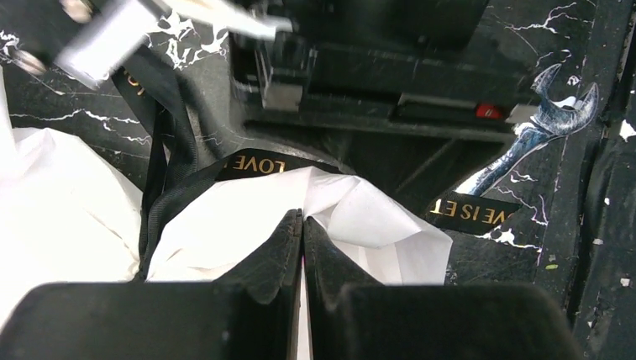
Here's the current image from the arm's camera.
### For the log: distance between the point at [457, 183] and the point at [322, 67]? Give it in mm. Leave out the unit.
92

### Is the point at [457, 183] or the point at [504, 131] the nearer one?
point at [504, 131]

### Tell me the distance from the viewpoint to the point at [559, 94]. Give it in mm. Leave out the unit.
236

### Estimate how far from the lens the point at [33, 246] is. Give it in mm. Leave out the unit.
221

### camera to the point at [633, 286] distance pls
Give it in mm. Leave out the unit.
238

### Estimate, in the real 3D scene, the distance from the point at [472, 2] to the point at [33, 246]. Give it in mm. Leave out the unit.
268

